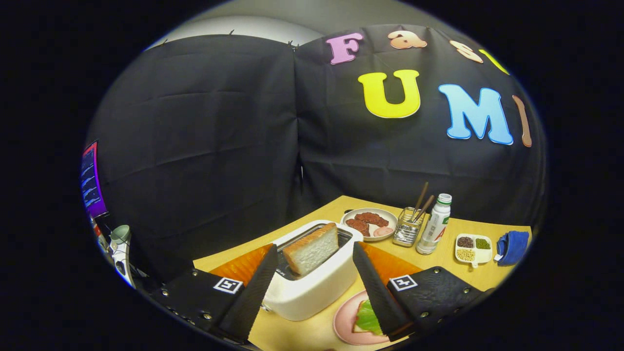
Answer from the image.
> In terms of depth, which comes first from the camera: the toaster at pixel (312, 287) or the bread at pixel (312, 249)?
The toaster.
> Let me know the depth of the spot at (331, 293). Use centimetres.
21.0 cm.
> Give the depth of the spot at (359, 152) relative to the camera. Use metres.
0.803 m.
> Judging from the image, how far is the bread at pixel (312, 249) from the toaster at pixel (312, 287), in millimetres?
64 mm.
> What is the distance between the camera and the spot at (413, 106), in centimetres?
55.1 cm.
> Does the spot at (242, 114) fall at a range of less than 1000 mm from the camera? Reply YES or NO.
YES.
